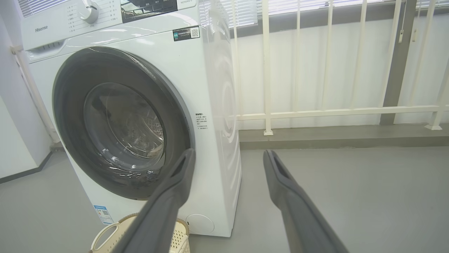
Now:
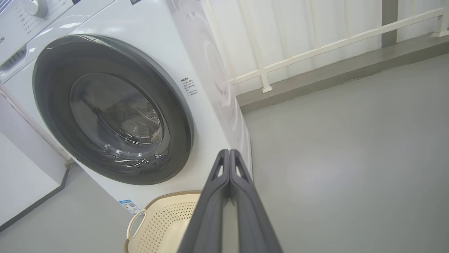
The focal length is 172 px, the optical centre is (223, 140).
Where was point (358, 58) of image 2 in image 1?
[357, 129]
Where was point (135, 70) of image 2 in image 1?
[157, 93]
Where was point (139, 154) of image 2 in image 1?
[133, 166]
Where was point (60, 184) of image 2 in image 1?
[38, 165]
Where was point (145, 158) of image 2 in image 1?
[137, 171]
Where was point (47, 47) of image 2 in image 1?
[83, 50]
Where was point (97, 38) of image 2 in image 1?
[133, 58]
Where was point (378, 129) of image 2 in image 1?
[363, 202]
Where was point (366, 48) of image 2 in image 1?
[366, 121]
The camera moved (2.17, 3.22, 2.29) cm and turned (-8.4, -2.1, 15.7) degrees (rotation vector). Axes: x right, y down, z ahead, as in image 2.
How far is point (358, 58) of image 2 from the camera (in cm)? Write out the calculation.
In image 1: (357, 129)
Lens distortion: small
Without the rotation = (357, 129) rotated by (8.4, 2.1, -15.7) degrees = (360, 63)
Parallax in y = 63 − 58 = 5 px, too small to triangulate
Depth ≈ 121.3 cm
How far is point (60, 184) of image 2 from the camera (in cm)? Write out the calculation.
In image 1: (38, 165)
Lens distortion: too large to triangulate
Depth ≈ 153.0 cm
